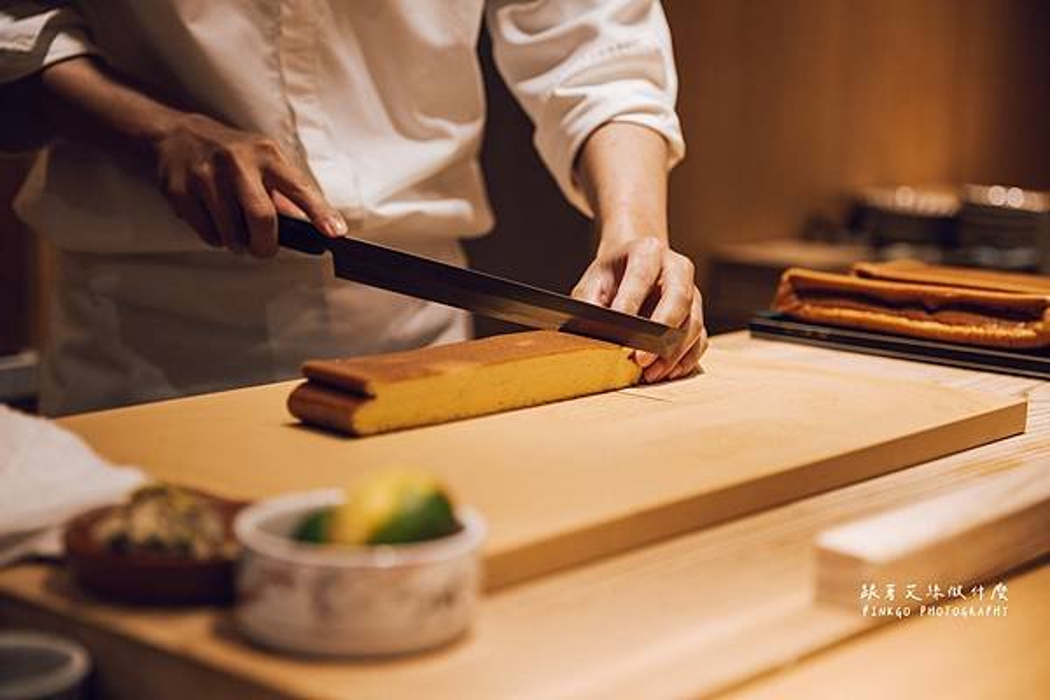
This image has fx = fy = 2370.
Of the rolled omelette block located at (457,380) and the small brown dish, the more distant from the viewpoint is the rolled omelette block.
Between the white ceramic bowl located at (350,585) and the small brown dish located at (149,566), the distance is 0.1 meters.
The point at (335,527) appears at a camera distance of 1.1 meters.
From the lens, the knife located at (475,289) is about 1.6 meters away.
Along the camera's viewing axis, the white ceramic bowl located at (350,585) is 1.1 meters out.
